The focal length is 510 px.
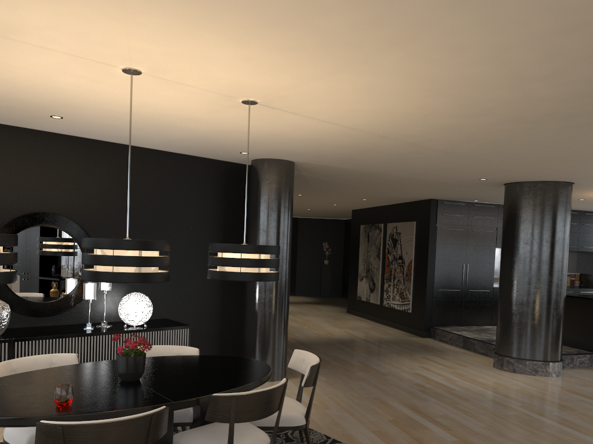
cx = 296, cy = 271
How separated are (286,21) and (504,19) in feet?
3.26

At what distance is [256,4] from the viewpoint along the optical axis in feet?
7.43

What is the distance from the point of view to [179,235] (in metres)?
6.13

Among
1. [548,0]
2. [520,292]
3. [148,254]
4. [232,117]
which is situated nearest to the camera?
[548,0]

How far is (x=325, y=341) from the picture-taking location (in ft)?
30.1

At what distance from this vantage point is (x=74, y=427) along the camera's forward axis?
7.84ft

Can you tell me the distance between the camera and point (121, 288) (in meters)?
5.71

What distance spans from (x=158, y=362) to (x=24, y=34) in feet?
7.46

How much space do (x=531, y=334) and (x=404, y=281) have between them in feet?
12.3

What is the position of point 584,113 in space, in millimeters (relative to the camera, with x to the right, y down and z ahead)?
(2106, -1154, 3745)

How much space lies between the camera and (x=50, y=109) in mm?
4259

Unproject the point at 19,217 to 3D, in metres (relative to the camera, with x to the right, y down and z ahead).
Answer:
(-2.70, -0.53, 4.98)

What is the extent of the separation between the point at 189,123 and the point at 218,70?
149 cm

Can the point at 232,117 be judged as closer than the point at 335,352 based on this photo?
Yes

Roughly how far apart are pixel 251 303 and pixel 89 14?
4.25 metres

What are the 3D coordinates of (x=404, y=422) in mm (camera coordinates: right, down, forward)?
(1059, 1488, 5014)

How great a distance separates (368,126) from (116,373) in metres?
2.83

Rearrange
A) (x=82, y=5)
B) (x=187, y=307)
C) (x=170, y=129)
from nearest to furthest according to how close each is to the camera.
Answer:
1. (x=82, y=5)
2. (x=170, y=129)
3. (x=187, y=307)

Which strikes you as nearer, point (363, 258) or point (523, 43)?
point (523, 43)

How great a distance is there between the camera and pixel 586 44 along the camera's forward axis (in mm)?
2537

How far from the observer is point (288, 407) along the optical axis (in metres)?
3.94

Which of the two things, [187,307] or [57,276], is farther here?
[187,307]

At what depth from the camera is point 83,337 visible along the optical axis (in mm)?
4877
